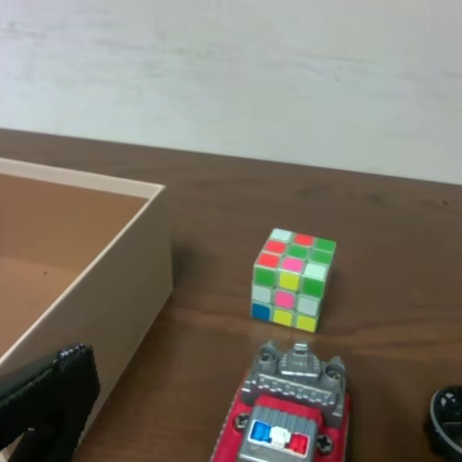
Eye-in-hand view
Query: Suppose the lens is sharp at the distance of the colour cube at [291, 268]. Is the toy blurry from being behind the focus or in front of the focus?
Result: In front of the focus
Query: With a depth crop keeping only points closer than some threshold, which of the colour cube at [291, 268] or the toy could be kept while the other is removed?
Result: The toy
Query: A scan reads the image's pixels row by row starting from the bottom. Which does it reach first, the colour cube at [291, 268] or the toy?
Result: The toy
